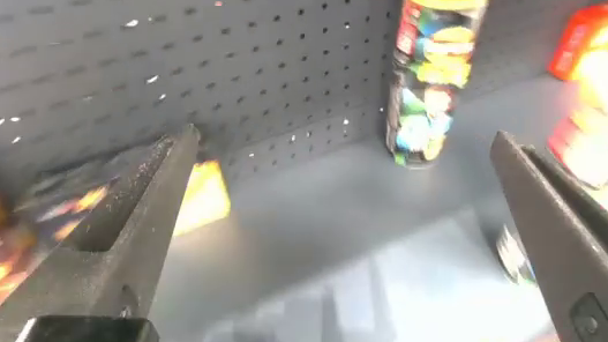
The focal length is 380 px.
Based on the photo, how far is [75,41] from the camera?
283 mm

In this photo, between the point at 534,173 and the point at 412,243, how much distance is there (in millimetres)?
298

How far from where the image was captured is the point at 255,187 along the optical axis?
0.445 metres

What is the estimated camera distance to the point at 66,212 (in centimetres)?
33.4

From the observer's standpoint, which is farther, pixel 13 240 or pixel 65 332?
pixel 13 240

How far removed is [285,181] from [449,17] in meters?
0.246

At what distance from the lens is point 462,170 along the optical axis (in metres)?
0.451

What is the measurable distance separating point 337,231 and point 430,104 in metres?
0.170

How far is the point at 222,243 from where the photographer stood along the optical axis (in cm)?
39.1

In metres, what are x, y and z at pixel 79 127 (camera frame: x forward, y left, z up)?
(0.329, 0.195, 0.038)

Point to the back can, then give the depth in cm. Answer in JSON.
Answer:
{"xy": [435, 71], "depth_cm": 37.2}

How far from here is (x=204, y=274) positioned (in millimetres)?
367

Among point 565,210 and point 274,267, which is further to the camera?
point 274,267

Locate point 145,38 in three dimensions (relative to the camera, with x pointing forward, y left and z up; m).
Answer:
(0.304, 0.128, 0.107)

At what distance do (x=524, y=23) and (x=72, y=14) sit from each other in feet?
1.719

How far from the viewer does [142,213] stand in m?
0.088

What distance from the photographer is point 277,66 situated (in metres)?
0.378

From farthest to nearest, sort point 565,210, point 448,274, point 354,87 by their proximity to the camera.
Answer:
point 354,87, point 448,274, point 565,210
